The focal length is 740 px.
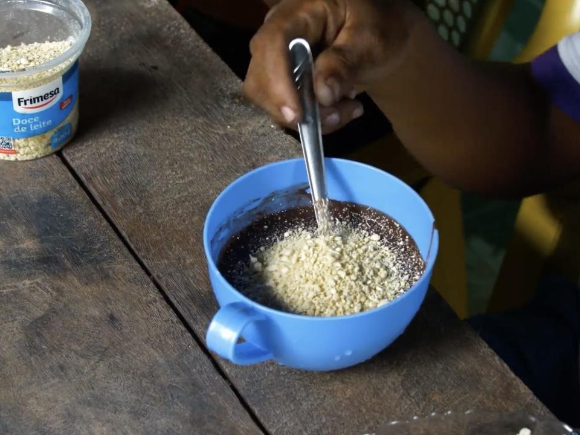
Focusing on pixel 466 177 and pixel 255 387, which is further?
pixel 466 177

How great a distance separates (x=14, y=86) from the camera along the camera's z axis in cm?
69

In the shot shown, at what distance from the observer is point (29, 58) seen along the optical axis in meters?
0.74

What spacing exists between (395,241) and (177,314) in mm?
195

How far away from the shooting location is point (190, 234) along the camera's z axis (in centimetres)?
69

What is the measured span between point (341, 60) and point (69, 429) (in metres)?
0.39

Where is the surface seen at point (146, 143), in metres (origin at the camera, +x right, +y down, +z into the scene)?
(-0.15, -0.08, 0.78)

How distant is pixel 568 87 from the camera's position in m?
0.88

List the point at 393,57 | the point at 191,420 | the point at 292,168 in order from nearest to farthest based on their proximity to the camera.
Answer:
the point at 191,420, the point at 292,168, the point at 393,57

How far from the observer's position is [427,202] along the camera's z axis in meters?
1.15

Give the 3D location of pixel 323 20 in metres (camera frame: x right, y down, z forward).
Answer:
(0.03, -0.19, 0.71)

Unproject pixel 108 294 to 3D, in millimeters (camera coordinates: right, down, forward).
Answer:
(-156, 66, 634)

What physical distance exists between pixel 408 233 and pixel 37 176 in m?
0.38

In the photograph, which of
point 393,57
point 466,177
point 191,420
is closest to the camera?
point 191,420

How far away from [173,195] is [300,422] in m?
0.28

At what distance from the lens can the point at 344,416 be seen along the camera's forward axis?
22.0 inches

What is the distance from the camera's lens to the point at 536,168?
2.96ft

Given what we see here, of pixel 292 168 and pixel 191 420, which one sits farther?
pixel 292 168

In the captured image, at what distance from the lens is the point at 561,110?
2.92ft

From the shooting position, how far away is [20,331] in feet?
1.98

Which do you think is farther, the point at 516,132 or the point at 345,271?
the point at 516,132

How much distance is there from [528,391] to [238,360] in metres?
0.23

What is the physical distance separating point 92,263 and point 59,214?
0.07 m
